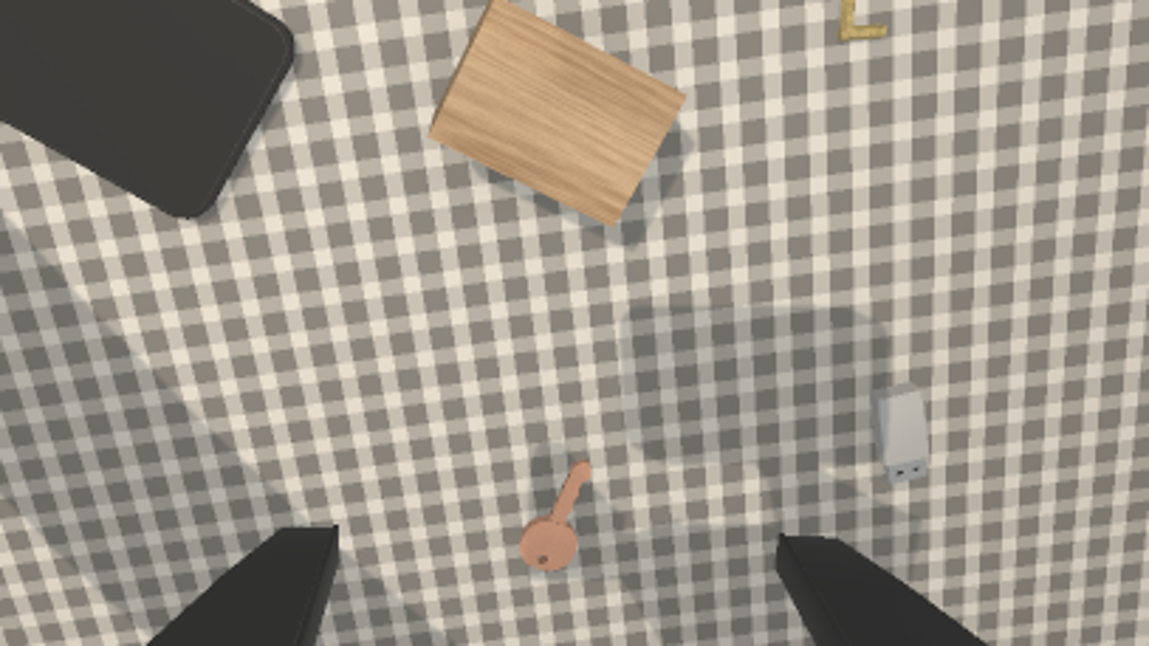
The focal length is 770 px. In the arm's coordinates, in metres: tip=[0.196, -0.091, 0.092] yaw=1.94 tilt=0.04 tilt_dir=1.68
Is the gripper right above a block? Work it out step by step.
Block: at (554, 111)
Going straight down, the gripper lands at: (497, 231)
Offset right in the picture ≈ 0.013 m
Offset up in the picture ≈ 0.047 m
Picture right, in the arm's axes = (cos(yaw), sin(yaw)) = (cos(1.94), sin(1.94)) = (-0.361, 0.933)
Picture up, in the arm's axes = (-sin(yaw), cos(yaw)) = (-0.933, -0.361)
Move = offset right × picture right + offset up × picture up = 0.013 × (-0.361, 0.933) + 0.047 × (-0.933, -0.361) = (-0.049, -0.005) m
Goal = tip + move = (0.196, -0.091) + (-0.049, -0.005) = (0.147, -0.096) m
Length of the move = √((-0.049)² + (-0.005)²) = 0.049 m
Lined up (within 0.02 m)? 0.049 ≥ 0.02, so no
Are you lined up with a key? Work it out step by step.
Key: at (554, 528)
Going straight down, the gripper lands at: (497, 231)
Offset right in the picture ≈ 0.024 m
Offset up in the picture ≈ -0.116 m
Picture right, in the arm's axes = (cos(yaw), sin(yaw)) = (cos(1.94), sin(1.94)) = (-0.361, 0.933)
Picture up, in the arm's axes = (-sin(yaw), cos(yaw)) = (-0.933, -0.361)
Move = offset right × picture right + offset up × picture up = 0.024 × (-0.361, 0.933) + (-0.116) × (-0.933, -0.361) = (0.100, 0.064) m
Goal = tip + move = (0.196, -0.091) + (0.100, 0.064) = (0.296, -0.027) m
Length of the move = √(0.100² + 0.064²) = 0.119 m
Lined up (within 0.02 m)? 0.119 ≥ 0.02, so no
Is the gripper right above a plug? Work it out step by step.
Plug: at (899, 430)
Going straight down, the gripper lands at: (497, 231)
Offset right in the picture ≈ 0.148 m
Offset up in the picture ≈ -0.073 m
Picture right, in the arm's axes = (cos(yaw), sin(yaw)) = (cos(1.94), sin(1.94)) = (-0.361, 0.933)
Picture up, in the arm's axes = (-sin(yaw), cos(yaw)) = (-0.933, -0.361)
Move = offset right × picture right + offset up × picture up = 0.148 × (-0.361, 0.933) + (-0.073) × (-0.933, -0.361) = (0.015, 0.164) m
Goal = tip + move = (0.196, -0.091) + (0.015, 0.164) = (0.211, 0.073) m
Length of the move = √(0.015² + 0.164²) = 0.165 m
Lined up (within 0.02 m)? 0.165 ≥ 0.02, so no
